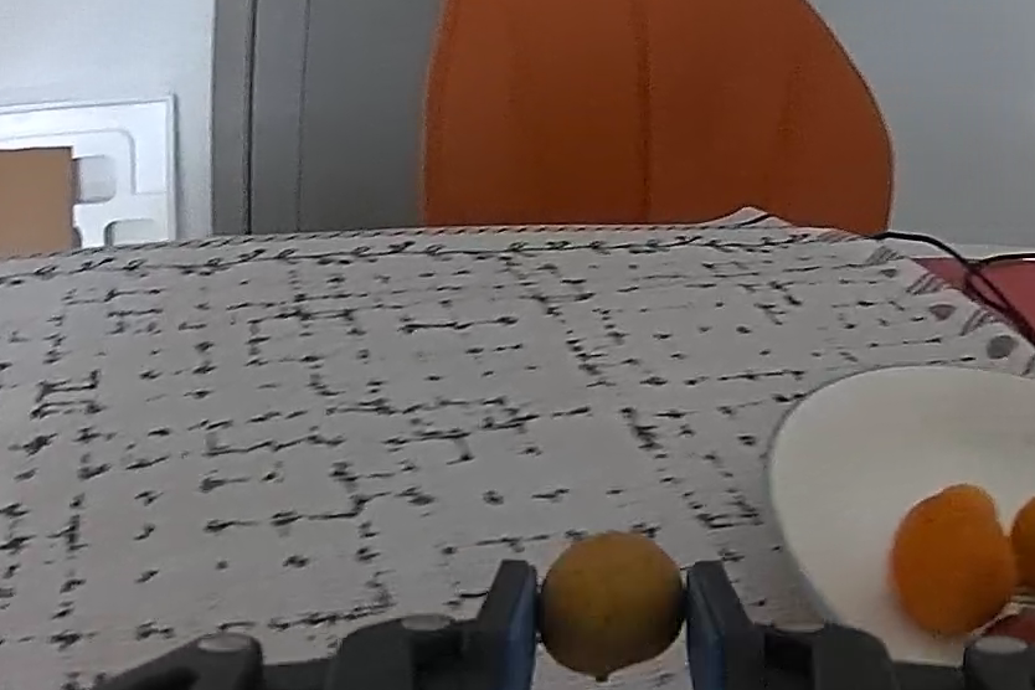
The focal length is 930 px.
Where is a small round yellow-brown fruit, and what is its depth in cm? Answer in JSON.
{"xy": [614, 608], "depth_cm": 14.0}
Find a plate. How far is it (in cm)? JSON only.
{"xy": [876, 439], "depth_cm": 31.8}
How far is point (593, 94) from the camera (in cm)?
76.6
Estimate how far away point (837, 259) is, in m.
0.537
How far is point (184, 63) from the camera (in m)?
1.429
